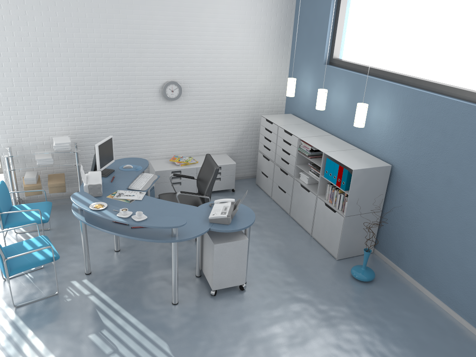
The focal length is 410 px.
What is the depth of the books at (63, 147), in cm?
537.6
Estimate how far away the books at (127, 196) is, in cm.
439.1
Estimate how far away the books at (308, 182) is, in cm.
549.6
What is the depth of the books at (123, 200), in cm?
436.0
